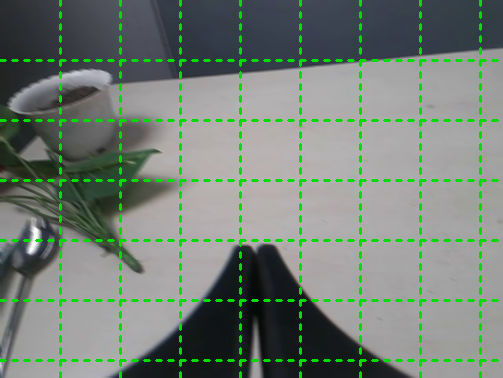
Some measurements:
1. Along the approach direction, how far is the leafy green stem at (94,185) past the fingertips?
About 29.6 cm.
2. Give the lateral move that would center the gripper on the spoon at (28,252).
Something like 22.2 cm left.
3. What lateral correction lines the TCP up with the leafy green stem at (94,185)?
Roughly 17.3 cm left.
